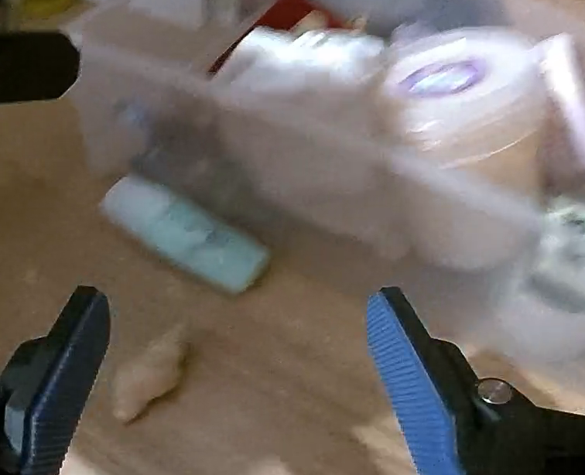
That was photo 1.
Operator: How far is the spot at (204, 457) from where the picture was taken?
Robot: 141 mm.
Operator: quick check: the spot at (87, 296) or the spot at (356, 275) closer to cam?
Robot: The spot at (87, 296).
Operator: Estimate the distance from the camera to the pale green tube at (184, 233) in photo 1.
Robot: 178 mm.
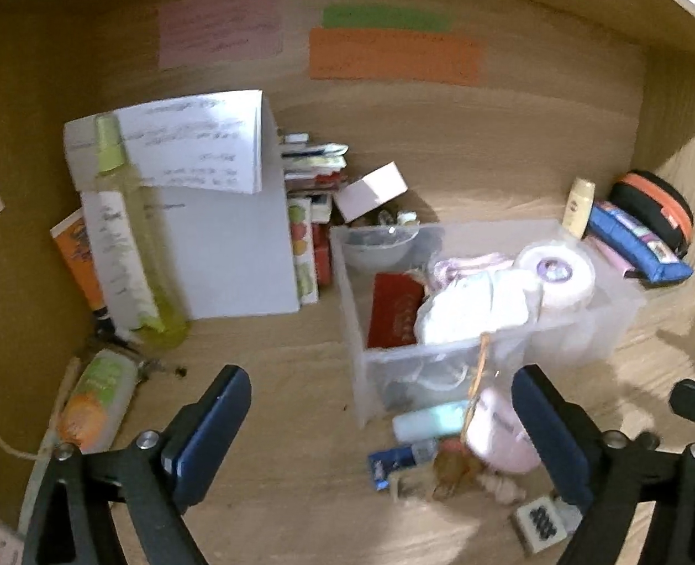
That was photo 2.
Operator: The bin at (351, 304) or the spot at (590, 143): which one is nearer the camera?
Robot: The bin at (351, 304).
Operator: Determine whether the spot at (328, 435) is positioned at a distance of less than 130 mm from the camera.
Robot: Nope.
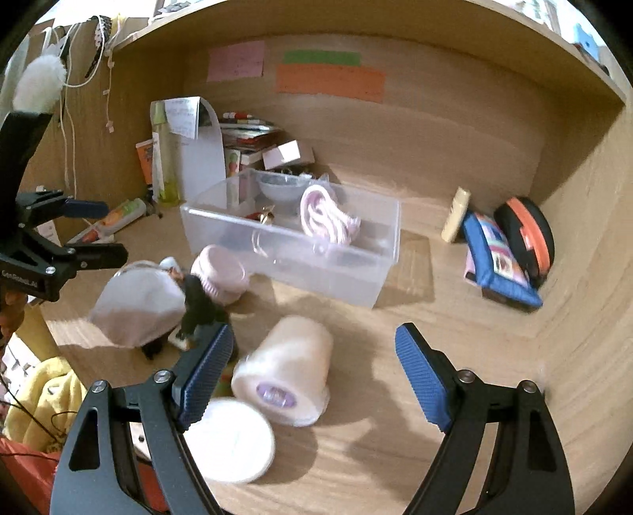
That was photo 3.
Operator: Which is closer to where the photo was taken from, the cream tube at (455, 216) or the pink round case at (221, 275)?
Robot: The pink round case.
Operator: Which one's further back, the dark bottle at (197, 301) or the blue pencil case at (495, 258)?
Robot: The blue pencil case.
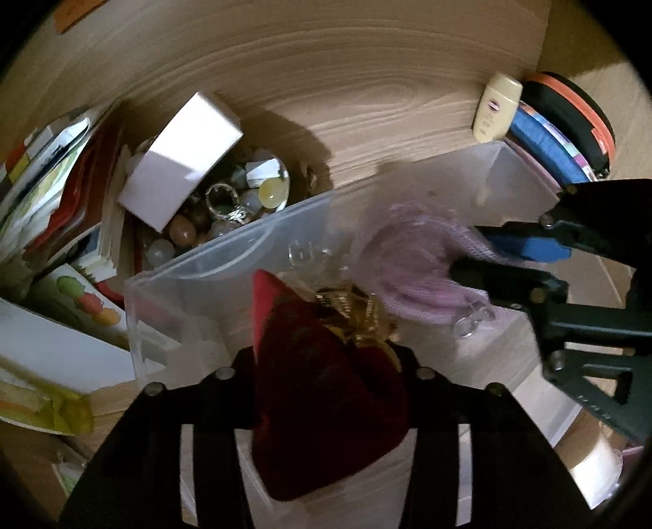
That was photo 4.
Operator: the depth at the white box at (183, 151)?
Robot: 98 mm.
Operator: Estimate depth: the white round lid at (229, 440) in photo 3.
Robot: 123 mm.
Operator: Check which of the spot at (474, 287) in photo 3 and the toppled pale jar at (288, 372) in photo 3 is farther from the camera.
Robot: The spot at (474, 287) in photo 3.
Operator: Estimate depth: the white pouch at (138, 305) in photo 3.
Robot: 171 mm.
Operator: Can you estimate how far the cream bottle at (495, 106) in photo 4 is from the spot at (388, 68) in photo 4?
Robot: 139 mm.
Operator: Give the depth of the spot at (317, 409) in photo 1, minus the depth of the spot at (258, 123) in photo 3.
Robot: -234 mm.
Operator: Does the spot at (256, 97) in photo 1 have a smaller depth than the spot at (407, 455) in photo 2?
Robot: Yep.
